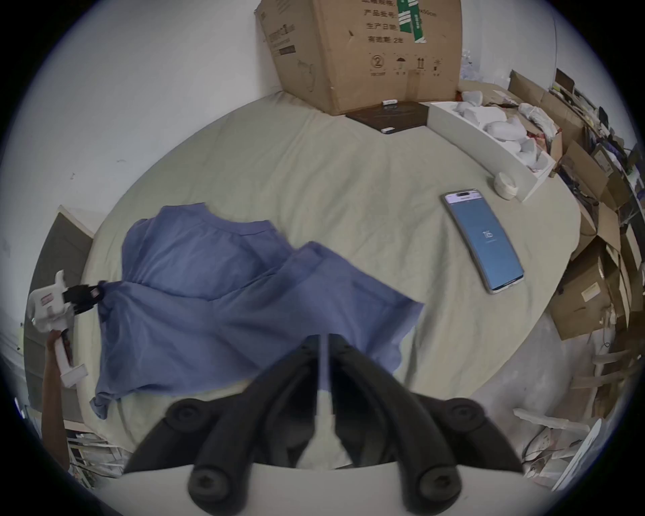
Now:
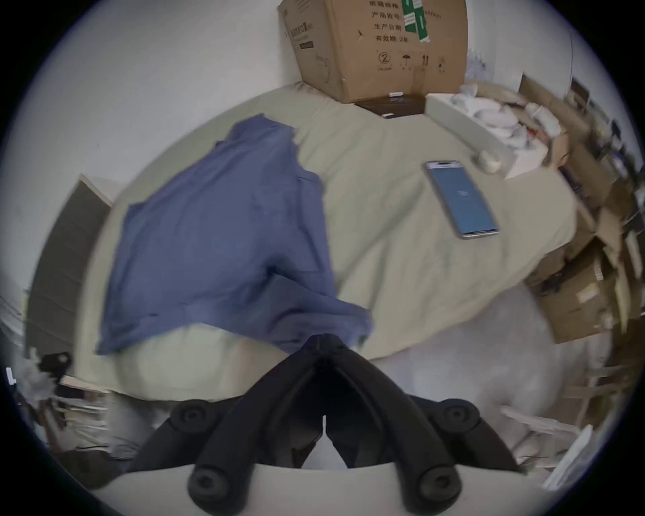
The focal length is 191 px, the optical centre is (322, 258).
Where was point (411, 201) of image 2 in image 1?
[435, 253]
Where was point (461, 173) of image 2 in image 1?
[482, 206]
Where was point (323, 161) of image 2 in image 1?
[321, 198]
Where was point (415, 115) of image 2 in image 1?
[416, 127]
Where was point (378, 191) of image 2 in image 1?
[395, 241]
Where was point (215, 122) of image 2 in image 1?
[192, 143]
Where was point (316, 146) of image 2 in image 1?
[309, 176]
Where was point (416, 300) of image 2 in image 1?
[446, 378]
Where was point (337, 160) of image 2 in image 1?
[338, 196]
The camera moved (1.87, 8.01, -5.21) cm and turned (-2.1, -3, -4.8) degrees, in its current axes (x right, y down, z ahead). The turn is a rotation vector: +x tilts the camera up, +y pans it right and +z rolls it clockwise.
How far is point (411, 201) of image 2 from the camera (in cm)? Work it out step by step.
In image 1: (435, 253)
Lens distortion: too large to triangulate
Depth ≈ 24.8 cm
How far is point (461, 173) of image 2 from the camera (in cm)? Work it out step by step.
In image 1: (482, 206)
Lens distortion: too large to triangulate
Depth ≈ 25.3 cm
